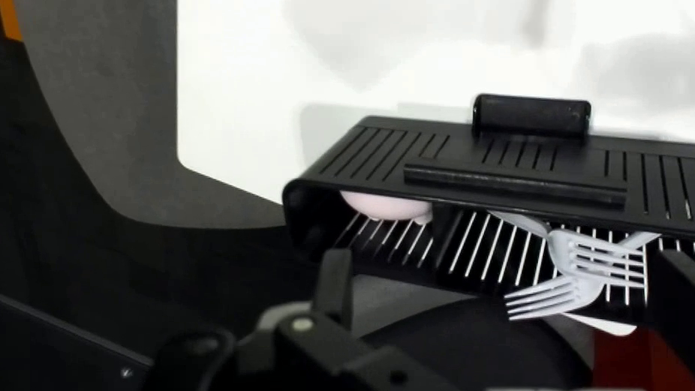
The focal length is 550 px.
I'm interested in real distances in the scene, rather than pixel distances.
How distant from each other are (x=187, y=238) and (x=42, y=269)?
0.694 meters

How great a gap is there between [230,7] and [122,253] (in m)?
1.474

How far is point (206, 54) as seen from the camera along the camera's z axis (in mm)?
445

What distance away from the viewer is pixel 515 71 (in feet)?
1.168

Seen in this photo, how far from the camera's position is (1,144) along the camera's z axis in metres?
1.727

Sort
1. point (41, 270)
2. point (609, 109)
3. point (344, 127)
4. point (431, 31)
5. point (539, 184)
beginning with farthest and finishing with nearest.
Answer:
point (41, 270), point (344, 127), point (431, 31), point (609, 109), point (539, 184)

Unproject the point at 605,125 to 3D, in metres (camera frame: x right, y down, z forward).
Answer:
(0.168, -0.046, 0.347)

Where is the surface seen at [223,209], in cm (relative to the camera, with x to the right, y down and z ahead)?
(-19.5, 2.3, 89.2)

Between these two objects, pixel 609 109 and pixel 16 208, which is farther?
pixel 16 208

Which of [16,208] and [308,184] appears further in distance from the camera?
[16,208]

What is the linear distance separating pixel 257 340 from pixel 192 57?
375 millimetres

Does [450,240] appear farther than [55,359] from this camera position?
No

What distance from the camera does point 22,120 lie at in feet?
5.381

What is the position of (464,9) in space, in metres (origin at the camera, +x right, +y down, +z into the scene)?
(0.076, -0.120, 0.352)

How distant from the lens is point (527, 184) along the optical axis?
287 millimetres

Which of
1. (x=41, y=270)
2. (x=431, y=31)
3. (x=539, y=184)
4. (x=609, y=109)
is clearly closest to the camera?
(x=539, y=184)

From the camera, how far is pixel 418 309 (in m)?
0.702

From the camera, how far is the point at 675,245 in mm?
328

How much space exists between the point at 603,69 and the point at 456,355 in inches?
18.26

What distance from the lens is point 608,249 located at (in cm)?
26.3

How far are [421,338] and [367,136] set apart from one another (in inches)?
15.97

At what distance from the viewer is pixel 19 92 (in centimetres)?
159.5

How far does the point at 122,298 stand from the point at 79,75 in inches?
45.00
